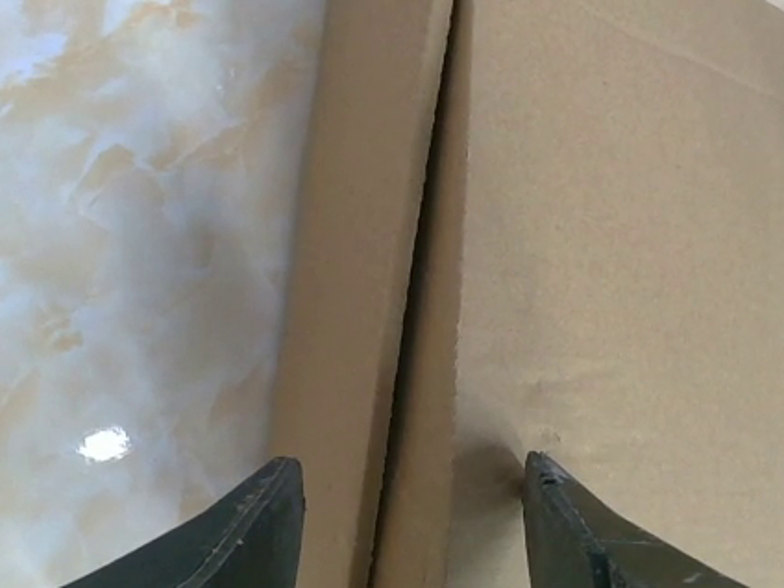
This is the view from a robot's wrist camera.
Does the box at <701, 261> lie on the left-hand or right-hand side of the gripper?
right
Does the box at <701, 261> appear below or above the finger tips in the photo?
above
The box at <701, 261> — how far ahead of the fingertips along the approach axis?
approx. 6.1 cm
